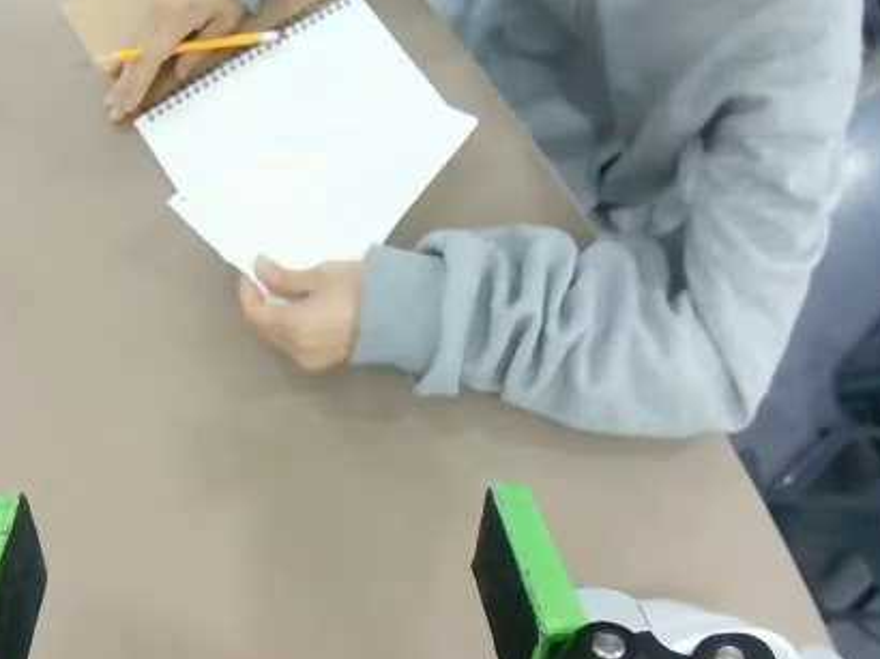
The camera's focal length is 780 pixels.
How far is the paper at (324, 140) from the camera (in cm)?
60.8
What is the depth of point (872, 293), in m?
1.485
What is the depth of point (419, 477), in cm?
54.1
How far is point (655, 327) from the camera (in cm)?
48.5
